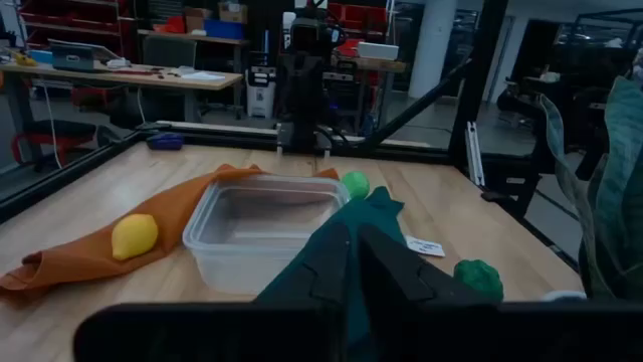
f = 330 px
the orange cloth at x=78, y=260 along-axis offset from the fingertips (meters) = 0.16
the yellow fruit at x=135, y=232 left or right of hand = left
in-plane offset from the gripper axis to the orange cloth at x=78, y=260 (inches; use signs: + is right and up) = -9, -5
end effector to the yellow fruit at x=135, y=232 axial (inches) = 8
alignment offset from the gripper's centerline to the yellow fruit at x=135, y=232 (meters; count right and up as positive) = -0.21, -0.11
